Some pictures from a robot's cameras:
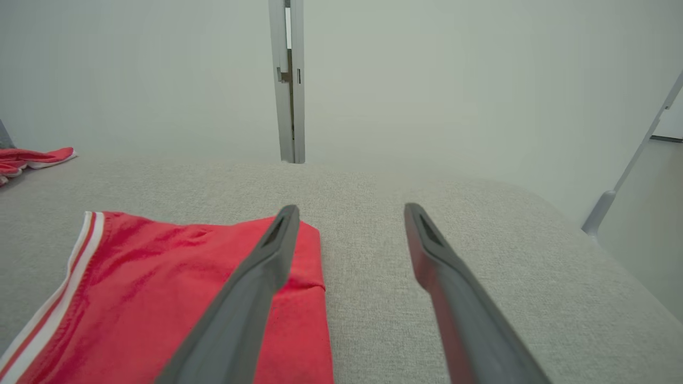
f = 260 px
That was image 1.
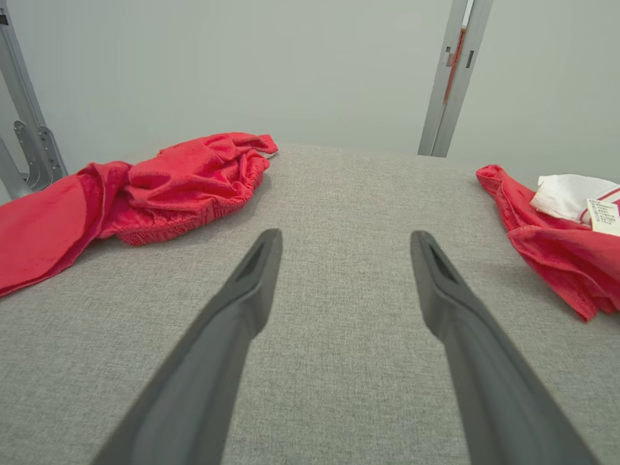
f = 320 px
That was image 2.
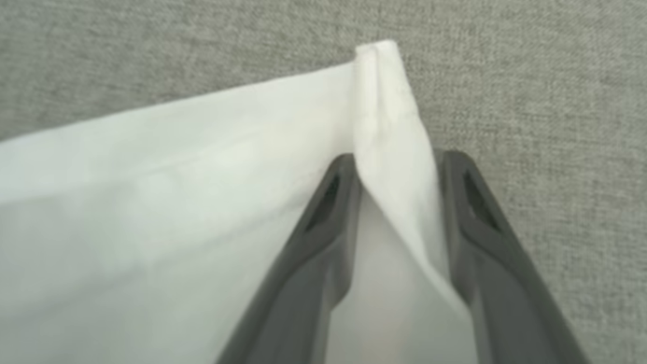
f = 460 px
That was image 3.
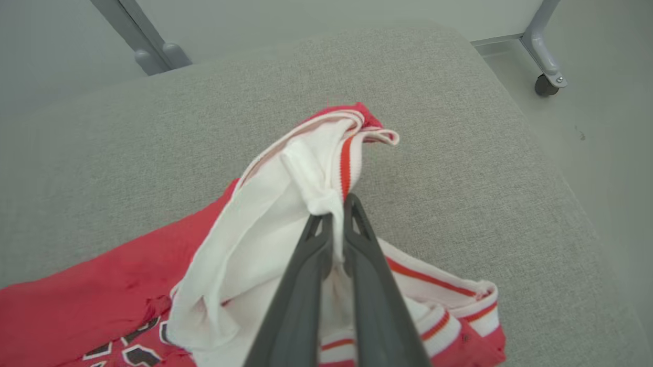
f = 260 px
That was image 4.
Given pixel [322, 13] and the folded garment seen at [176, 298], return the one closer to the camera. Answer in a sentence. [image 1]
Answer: Out of pixel [322, 13] and the folded garment seen at [176, 298], closest to the camera is the folded garment seen at [176, 298].
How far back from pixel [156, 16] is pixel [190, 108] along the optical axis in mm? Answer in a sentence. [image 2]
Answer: The depth of pixel [190, 108] exceeds that of pixel [156, 16] by 107 millimeters.
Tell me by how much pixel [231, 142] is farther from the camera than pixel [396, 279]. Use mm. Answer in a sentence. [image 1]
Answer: The distance from the camera to pixel [231, 142] exceeds that to pixel [396, 279] by 545 millimeters.
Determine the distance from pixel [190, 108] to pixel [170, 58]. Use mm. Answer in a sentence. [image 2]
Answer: The straight-line distance between pixel [190, 108] and pixel [170, 58] is 115 millimeters.
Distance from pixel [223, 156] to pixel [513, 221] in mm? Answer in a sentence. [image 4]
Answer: Between pixel [513, 221] and pixel [223, 156], the distance is 282 millimeters.
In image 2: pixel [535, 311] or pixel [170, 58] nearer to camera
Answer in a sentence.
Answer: Checking pixel [535, 311] against pixel [170, 58], the one with less depth is pixel [535, 311].
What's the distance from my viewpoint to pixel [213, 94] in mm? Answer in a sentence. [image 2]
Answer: The distance from the camera to pixel [213, 94] comes out to 768 millimeters.
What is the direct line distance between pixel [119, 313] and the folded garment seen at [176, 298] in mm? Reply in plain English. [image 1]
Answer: Straight-line distance, pixel [119, 313] to the folded garment seen at [176, 298]: 37 millimeters.
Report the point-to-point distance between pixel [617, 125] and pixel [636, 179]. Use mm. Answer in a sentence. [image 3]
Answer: The vector from pixel [617, 125] to pixel [636, 179] has a length of 14 millimeters.
